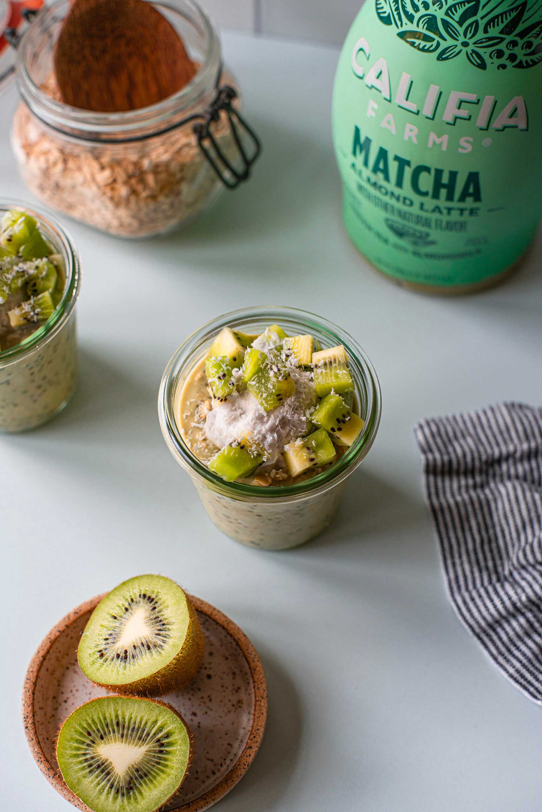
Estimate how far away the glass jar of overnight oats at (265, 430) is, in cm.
54.7
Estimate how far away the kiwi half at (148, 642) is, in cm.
53.3
